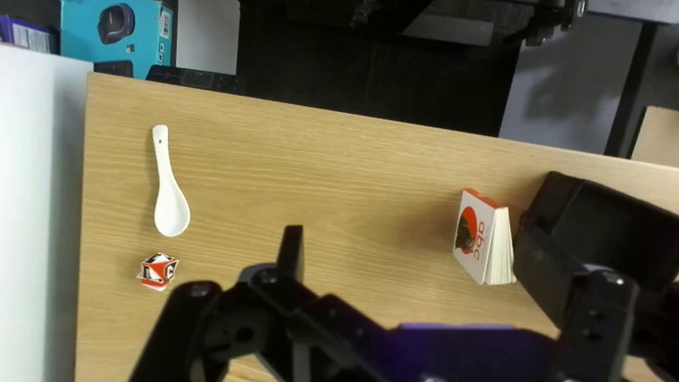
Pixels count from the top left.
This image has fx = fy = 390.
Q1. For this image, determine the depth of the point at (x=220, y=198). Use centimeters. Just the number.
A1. 51.9

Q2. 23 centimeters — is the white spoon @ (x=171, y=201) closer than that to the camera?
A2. no

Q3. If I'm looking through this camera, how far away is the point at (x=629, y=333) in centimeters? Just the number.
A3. 8.6

